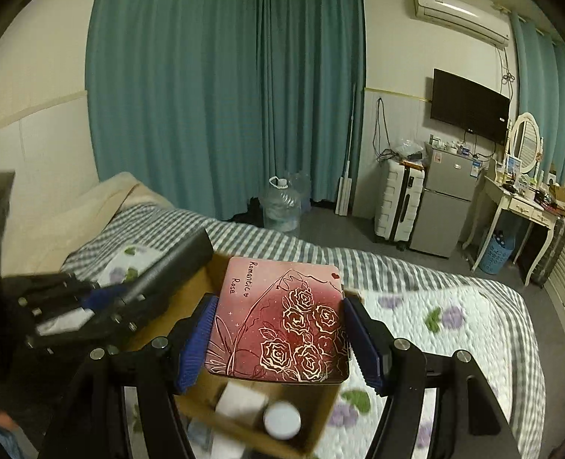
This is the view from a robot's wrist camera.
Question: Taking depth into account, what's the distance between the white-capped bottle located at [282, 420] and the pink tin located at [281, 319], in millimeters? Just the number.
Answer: 132

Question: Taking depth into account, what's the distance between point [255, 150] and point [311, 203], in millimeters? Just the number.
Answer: 736

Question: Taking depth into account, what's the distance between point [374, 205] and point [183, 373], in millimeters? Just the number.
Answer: 2092

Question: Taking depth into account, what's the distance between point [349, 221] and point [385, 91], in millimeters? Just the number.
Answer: 1188

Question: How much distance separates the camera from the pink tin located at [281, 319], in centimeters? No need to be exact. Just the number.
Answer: 10

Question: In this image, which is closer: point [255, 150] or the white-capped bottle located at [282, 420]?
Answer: white-capped bottle located at [282, 420]

